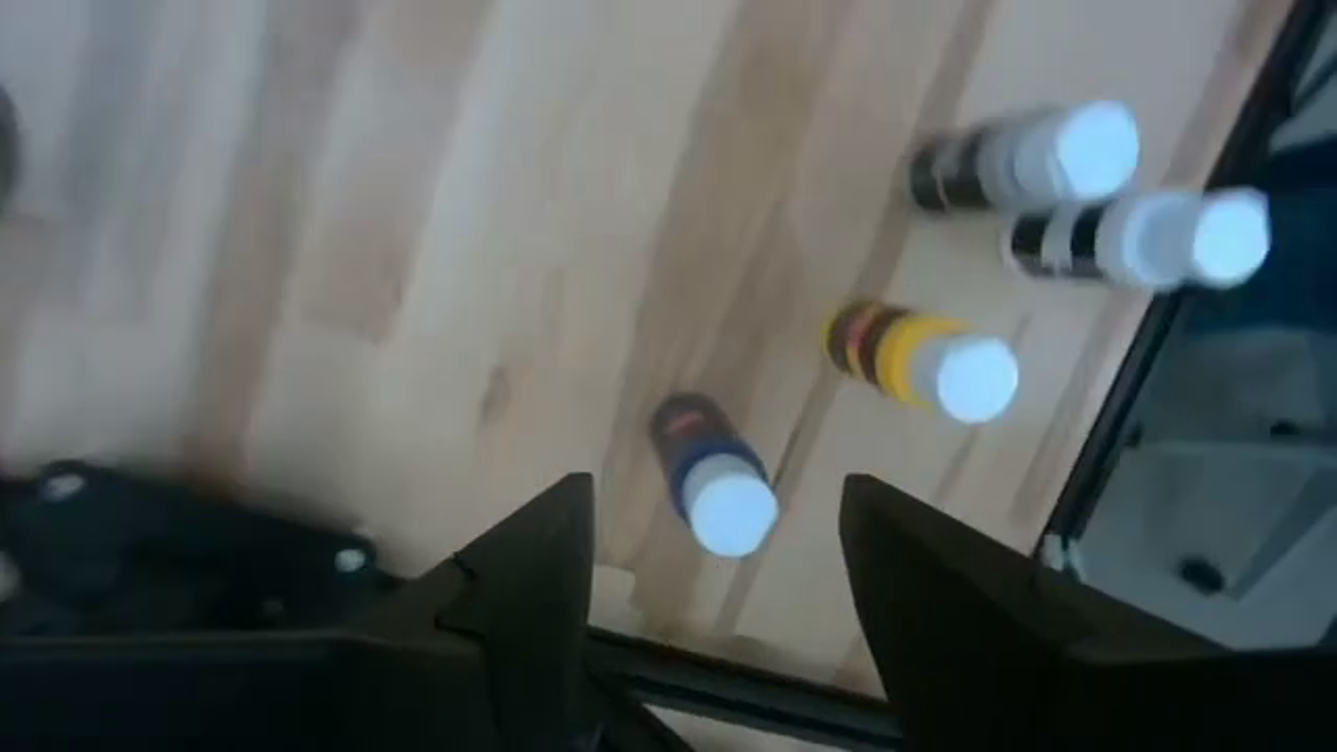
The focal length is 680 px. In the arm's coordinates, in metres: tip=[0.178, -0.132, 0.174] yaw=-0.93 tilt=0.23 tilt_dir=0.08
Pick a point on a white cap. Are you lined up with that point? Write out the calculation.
White cap: at (732, 504)
Spot straight below the gripper: (644, 363)
Error right in the picture ≈ 0.018 m
Error up in the picture ≈ -0.031 m
Picture right, in the arm's axes = (cos(yaw), sin(yaw)) = (cos(-0.93), sin(-0.93)) = (0.598, -0.802)
Picture up, in the arm's axes = (-sin(yaw), cos(yaw)) = (0.802, 0.598)
Move = error right · picture right + error up · picture up = 0.018 · (0.598, -0.802) + (-0.031) · (0.802, 0.598) = (-0.014, -0.033) m
New position = tip + move = (0.178, -0.132) + (-0.014, -0.033) = (0.164, -0.165) m
Length of the move = √((-0.014)² + (-0.033)²) = 0.036 m
Lined up (within 0.02 m)? 0.036 ≥ 0.02, so no
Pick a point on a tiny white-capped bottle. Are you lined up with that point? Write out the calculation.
Tiny white-capped bottle: at (1041, 157)
Spot straight below the gripper: (644, 363)
Error right in the picture ≈ 0.114 m
Error up in the picture ≈ 0.073 m
Picture right, in the arm's axes = (cos(yaw), sin(yaw)) = (cos(-0.93), sin(-0.93)) = (0.598, -0.802)
Picture up, in the arm's axes = (-sin(yaw), cos(yaw)) = (0.802, 0.598)
Move = error right · picture right + error up · picture up = 0.114 · (0.598, -0.802) + 0.073 · (0.802, 0.598) = (0.127, -0.048) m
New position = tip + move = (0.178, -0.132) + (0.127, -0.048) = (0.305, -0.180) m
Length of the move = √(0.127² + (-0.048)²) = 0.136 m
Lined up (within 0.02 m)? 0.136 ≥ 0.02, so no
